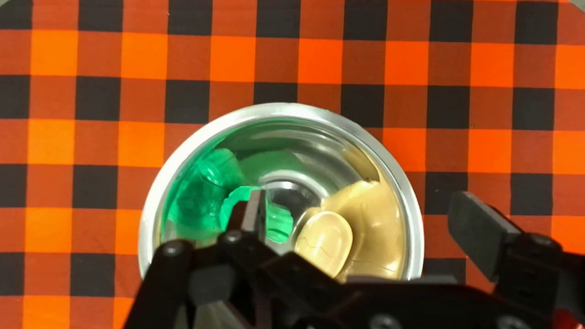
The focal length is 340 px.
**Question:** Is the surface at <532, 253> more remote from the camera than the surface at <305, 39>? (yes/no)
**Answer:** No.

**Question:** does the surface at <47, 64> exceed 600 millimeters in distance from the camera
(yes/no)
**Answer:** No.

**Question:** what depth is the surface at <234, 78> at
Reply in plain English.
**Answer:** It's 313 millimeters away.

